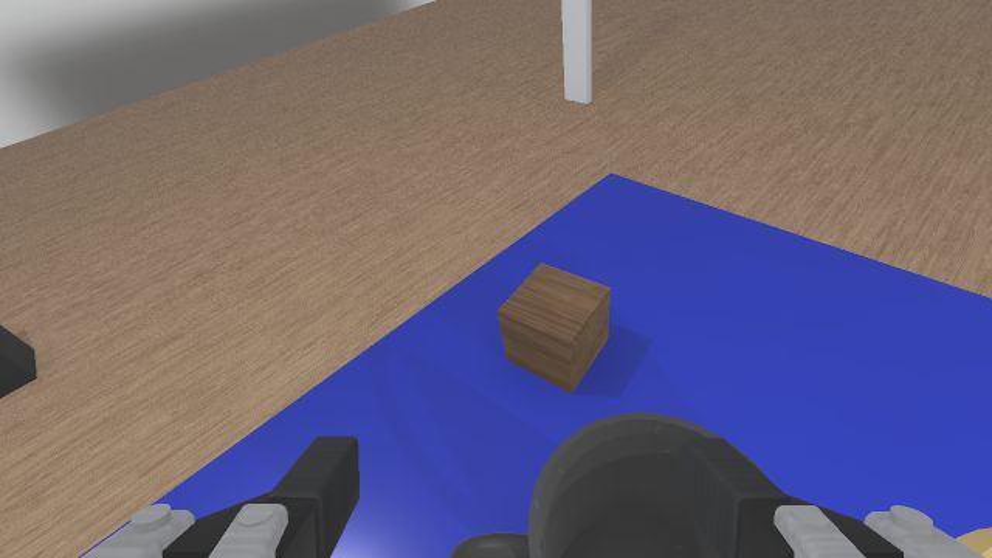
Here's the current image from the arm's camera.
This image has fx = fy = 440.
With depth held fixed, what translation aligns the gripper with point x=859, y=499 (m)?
right 0.189, down 0.093

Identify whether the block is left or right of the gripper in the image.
right

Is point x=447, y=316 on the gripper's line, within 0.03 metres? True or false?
False.

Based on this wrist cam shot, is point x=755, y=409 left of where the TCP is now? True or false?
False.

